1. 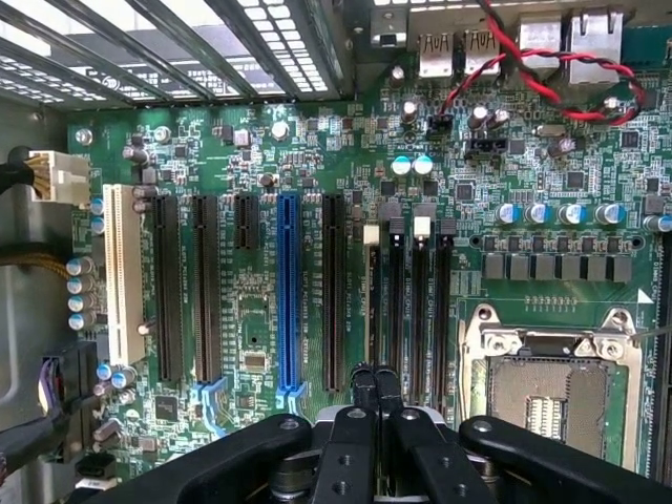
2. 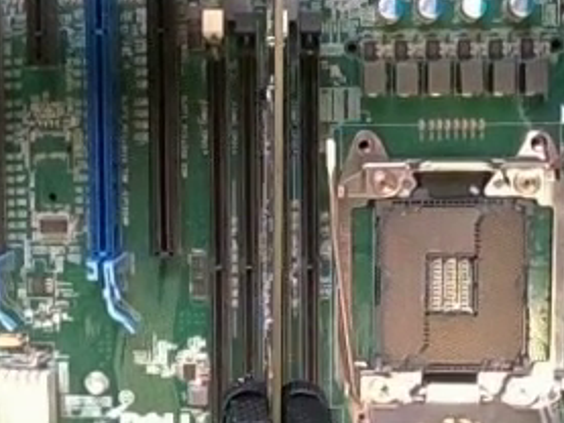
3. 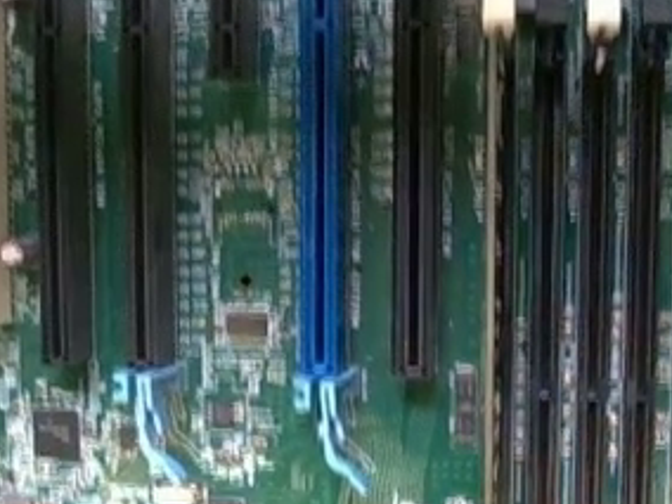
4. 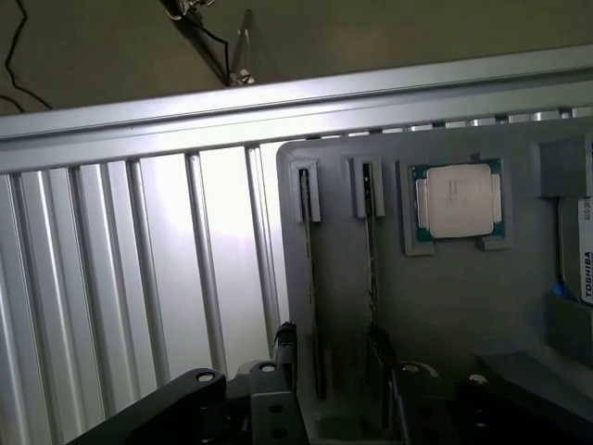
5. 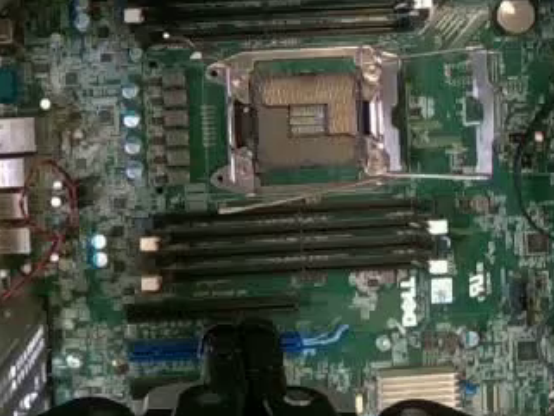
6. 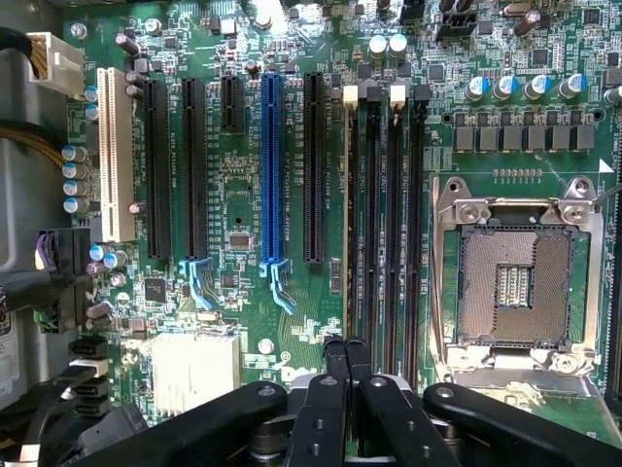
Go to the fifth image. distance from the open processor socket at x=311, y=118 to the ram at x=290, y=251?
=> Roughly 7 centimetres in a straight line.
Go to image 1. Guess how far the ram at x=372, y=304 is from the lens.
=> Approximately 19 centimetres.
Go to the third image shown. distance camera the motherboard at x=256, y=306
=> About 22 centimetres.
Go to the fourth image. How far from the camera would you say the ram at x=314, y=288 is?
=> It's 22 centimetres away.
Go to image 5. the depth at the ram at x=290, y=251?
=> Close to 37 centimetres.
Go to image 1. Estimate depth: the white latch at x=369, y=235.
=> Depth: 17 centimetres.
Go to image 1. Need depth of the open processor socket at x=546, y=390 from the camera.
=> Estimated at 18 centimetres.
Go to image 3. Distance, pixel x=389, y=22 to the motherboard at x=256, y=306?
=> roughly 7 centimetres
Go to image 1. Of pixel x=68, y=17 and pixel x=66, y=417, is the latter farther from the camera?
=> yes
